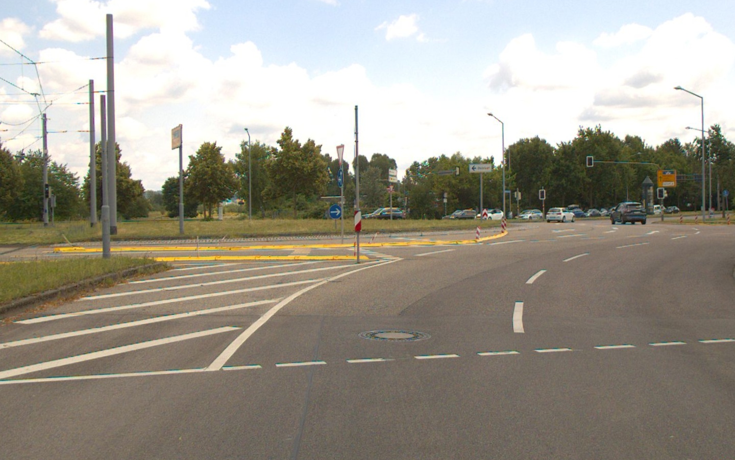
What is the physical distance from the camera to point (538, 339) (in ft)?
30.9

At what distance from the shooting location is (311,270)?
59.7 ft

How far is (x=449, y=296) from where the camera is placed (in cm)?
1350

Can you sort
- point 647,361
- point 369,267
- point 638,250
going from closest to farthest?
point 647,361, point 369,267, point 638,250

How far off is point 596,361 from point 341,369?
2.54m

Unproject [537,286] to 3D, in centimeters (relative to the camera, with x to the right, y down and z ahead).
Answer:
(315, 100, 1521)

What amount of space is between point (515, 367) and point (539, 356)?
24.8 inches

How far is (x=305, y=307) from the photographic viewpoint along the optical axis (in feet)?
39.5

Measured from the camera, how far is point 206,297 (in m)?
13.3

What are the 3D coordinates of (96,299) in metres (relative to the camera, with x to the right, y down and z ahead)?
(-4.14, 1.02, 12.87)

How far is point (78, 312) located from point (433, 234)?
23624 mm

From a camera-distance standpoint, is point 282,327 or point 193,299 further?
point 193,299

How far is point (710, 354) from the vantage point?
27.8 ft

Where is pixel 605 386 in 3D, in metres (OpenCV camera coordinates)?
(2.05, 1.28, 7.05)

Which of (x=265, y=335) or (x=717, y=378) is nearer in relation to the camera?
(x=717, y=378)

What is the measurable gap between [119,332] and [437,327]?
148 inches

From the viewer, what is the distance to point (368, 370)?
7.55 meters

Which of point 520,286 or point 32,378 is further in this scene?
point 520,286

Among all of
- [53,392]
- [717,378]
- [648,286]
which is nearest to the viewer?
[53,392]

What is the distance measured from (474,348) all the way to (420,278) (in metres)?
7.84

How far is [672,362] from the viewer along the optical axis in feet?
26.4

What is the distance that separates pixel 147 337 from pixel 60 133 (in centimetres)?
4402

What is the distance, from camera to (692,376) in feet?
24.3
